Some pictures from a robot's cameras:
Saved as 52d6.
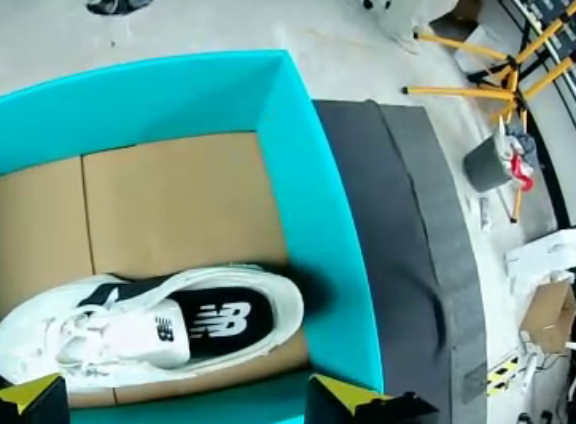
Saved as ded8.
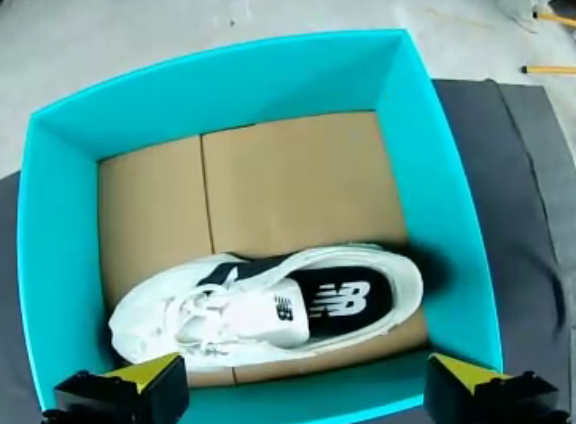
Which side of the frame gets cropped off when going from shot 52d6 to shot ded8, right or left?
right
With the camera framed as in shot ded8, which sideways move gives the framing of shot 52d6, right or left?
right
